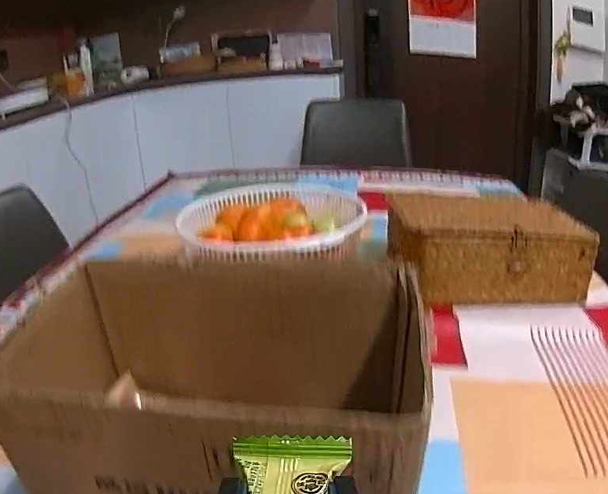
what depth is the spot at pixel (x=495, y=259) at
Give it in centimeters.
53.2

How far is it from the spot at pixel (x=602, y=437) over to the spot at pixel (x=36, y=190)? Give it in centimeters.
154.7

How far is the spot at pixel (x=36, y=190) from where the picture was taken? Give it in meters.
1.369

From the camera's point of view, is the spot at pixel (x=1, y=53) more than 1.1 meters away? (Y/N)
Y.

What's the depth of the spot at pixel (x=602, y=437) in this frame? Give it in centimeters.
33.9

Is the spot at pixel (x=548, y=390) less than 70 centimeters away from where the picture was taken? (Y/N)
Y.

